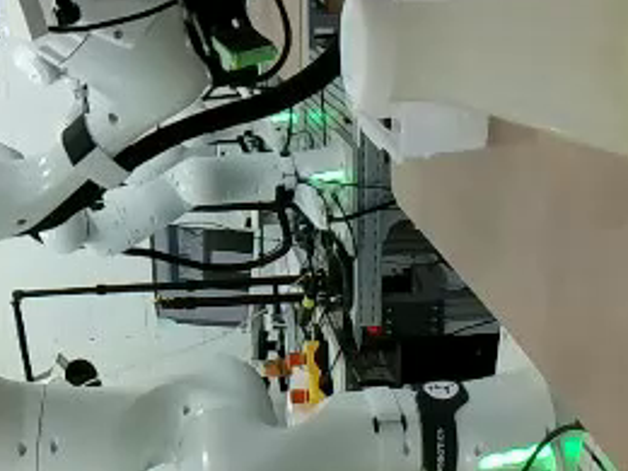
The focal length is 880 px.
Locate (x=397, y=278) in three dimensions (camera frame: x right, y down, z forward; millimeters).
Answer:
(208, 106, 2147)

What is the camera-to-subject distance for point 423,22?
395 mm

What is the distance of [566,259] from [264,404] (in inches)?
15.51

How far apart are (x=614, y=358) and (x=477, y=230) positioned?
0.824 feet

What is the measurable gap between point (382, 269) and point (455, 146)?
4.529 ft

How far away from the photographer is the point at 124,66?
56.4 centimetres

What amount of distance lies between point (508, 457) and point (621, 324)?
1.344 feet

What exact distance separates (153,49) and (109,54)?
29mm

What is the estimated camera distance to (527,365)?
3.055 feet

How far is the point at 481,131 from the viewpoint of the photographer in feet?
2.266

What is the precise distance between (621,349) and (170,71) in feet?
1.107

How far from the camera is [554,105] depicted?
0.409m

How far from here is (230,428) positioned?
82.3 cm

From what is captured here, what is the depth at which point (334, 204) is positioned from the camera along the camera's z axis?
6.452 feet

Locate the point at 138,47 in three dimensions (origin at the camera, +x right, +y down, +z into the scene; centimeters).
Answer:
(-11.3, -12.6, 55.9)

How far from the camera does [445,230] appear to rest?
0.822 metres

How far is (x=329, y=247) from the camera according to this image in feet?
7.132

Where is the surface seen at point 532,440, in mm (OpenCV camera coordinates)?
(227, 205, 856)
